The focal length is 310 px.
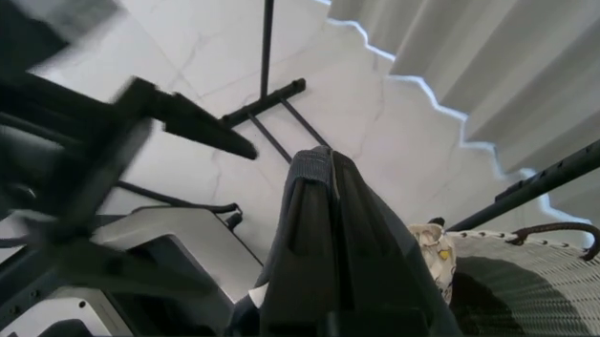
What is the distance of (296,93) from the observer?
122.5cm

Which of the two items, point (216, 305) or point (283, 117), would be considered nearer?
point (216, 305)

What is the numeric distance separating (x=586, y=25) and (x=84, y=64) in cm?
159.2

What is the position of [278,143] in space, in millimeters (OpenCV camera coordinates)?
(-76, -88, 1089)

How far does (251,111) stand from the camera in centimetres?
111.9

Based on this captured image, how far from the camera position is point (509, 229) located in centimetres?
108.8

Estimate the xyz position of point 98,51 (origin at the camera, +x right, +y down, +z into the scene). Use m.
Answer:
(-0.777, -0.454, 1.177)

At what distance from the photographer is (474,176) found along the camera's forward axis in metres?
1.171

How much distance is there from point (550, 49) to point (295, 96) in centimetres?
82.2

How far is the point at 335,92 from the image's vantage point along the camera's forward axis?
126.5 cm

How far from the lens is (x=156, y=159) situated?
1.001 meters

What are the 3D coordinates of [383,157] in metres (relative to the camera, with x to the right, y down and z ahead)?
(0.310, -0.039, 1.146)

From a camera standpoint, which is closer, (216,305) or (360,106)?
(216,305)

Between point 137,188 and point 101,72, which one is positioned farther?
point 101,72

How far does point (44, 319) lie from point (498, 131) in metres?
1.339

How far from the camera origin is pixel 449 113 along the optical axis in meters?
1.289

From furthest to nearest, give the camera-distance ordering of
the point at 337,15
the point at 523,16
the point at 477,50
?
the point at 337,15, the point at 477,50, the point at 523,16

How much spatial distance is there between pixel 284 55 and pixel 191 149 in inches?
23.10

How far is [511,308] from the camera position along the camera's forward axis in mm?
759

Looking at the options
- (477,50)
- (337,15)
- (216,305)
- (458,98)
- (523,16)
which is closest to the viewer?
(216,305)

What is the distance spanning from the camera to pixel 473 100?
1192 mm

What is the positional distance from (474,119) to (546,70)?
314 mm

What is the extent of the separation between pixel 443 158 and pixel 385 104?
316mm
